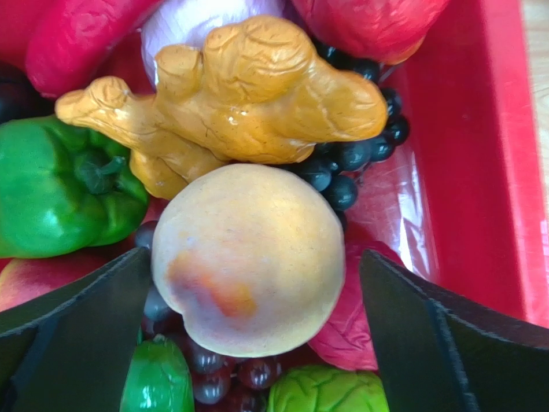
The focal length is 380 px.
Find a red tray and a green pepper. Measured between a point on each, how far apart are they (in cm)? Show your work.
Red tray: at (490, 173), depth ≈ 15.4 cm
Green pepper: at (39, 191), depth ≈ 15.9 cm
Difference in the image plane ≈ 19.0 cm
Depth difference = 15.9 − 15.4 = 0.5 cm
Straight-line distance = √(difference in the image plane² + depth difference²) = √(19.0² + 0.5²) = 19.0 cm
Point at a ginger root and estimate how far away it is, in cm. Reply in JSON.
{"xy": [247, 87], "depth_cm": 12.6}
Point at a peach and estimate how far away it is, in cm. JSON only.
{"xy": [247, 217], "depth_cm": 12.8}
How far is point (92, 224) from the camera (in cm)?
17.2
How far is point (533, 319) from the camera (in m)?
0.152
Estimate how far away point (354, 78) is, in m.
0.129
